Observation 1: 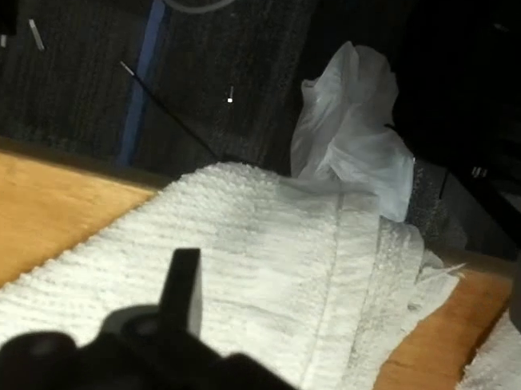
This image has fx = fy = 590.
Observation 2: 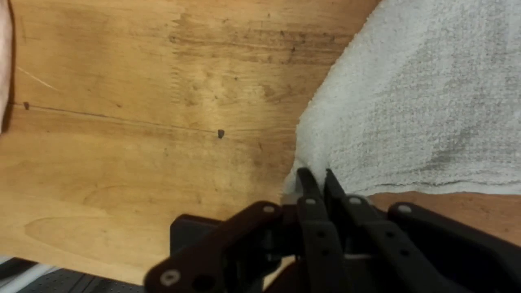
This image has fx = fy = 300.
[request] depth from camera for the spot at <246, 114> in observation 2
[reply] It's roughly 196 mm from the lens.
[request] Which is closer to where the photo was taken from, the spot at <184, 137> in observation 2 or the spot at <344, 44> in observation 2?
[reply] Going with the spot at <344, 44> in observation 2.
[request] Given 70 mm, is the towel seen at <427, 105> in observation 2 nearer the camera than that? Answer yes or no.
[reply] No
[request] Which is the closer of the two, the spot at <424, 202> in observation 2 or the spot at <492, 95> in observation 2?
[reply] The spot at <492, 95> in observation 2 sits closer.
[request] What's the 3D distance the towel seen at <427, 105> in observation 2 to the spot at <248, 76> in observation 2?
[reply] I'd say 104 mm.
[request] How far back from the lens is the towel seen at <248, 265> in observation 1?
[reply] I'd say 237 mm.
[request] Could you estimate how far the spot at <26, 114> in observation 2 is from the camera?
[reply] Roughly 226 mm.
